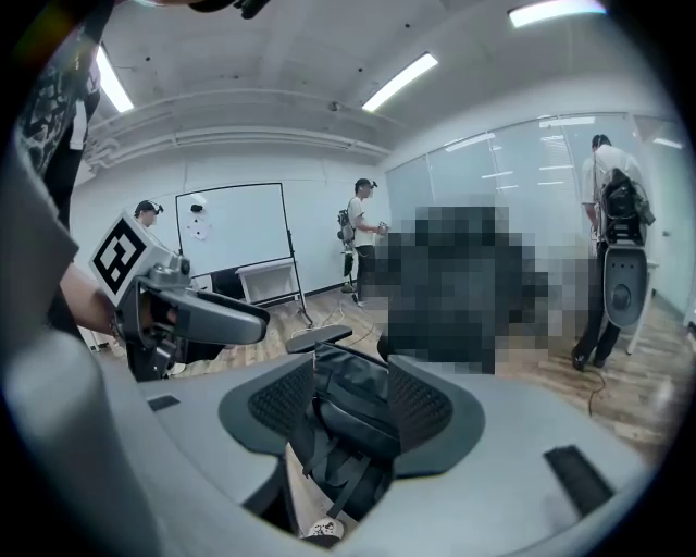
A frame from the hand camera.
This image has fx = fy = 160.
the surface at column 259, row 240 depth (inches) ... 68
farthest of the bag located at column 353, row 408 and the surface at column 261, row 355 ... surface at column 261, row 355
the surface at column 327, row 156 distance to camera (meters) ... 3.05
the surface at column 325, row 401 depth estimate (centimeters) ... 36
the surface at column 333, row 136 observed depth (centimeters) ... 247
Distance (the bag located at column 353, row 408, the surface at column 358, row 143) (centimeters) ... 375
